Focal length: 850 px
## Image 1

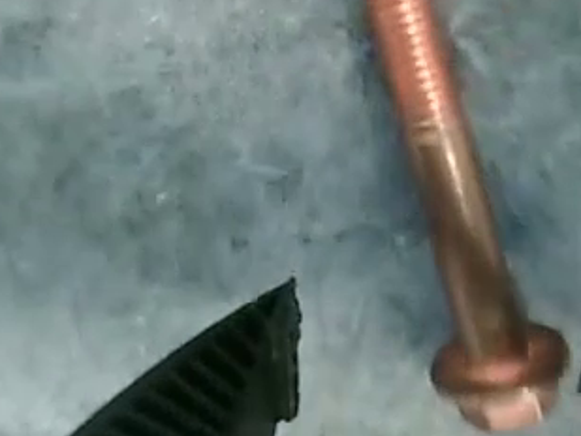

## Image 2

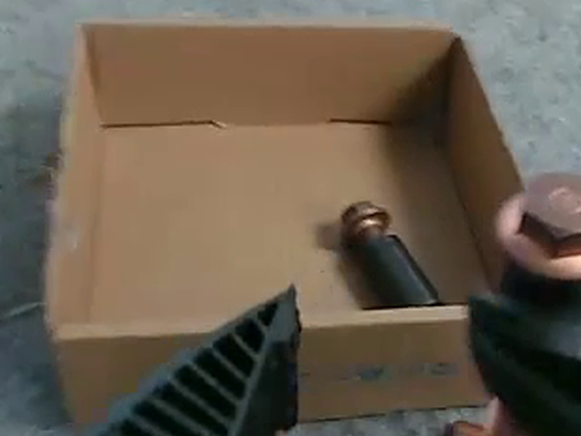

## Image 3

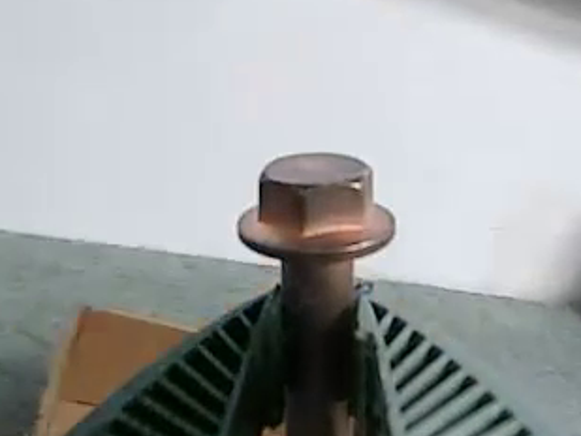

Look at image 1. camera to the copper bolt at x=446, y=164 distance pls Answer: 116 mm from the camera.
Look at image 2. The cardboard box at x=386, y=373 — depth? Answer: It's roughly 264 mm from the lens.
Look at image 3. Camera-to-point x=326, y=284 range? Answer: Its depth is about 121 mm.
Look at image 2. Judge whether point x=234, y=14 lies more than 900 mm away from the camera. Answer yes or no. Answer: No.
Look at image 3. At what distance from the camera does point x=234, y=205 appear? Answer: Around 544 mm.
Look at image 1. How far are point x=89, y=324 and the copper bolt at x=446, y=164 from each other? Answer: ~64 mm
